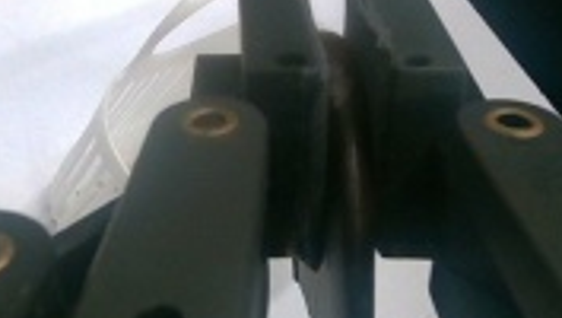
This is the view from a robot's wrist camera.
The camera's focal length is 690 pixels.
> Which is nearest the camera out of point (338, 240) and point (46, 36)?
point (338, 240)
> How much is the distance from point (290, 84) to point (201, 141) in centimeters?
1.6 cm
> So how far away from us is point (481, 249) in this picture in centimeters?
7.6 cm
